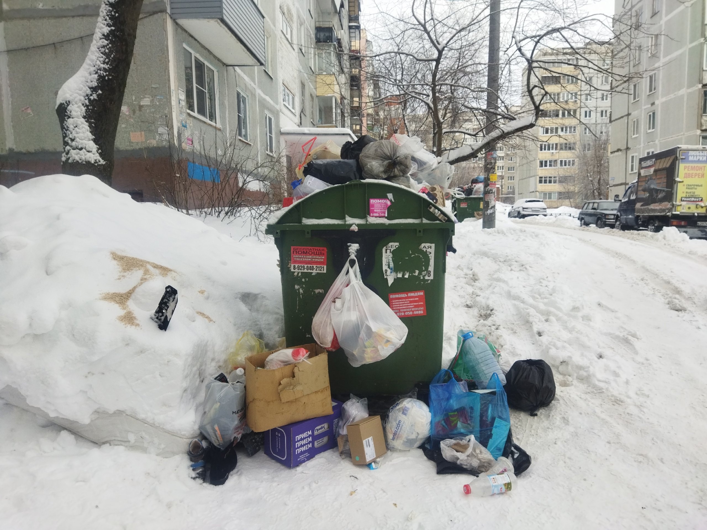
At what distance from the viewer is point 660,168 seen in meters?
13.3

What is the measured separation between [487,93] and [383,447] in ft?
30.9

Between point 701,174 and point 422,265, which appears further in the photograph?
point 701,174

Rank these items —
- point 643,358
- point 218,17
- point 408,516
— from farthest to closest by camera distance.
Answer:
1. point 218,17
2. point 643,358
3. point 408,516

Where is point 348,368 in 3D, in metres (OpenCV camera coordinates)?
(-0.03, 0.70, 3.02)

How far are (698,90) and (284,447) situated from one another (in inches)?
1213

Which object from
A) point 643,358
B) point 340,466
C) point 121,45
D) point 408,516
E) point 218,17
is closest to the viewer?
point 408,516

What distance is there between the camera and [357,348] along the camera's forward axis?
2611 millimetres

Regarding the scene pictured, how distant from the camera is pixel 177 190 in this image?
7.48 meters

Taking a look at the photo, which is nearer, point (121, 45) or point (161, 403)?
point (161, 403)

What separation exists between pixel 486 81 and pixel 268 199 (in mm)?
6115

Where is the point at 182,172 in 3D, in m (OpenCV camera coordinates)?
(-2.97, -1.61, 7.71)

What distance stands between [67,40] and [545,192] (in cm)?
6060

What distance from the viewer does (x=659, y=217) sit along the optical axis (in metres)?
13.3

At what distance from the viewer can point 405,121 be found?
12.1 m

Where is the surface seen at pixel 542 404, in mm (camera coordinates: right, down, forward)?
(1281, 943, 2998)

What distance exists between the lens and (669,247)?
908 cm

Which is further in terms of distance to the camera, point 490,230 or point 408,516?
point 490,230

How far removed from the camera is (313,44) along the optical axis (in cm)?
2164

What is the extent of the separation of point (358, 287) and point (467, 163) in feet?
167

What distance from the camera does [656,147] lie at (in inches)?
1091

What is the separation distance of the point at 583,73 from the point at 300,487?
8934 mm

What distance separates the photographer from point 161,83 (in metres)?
8.24
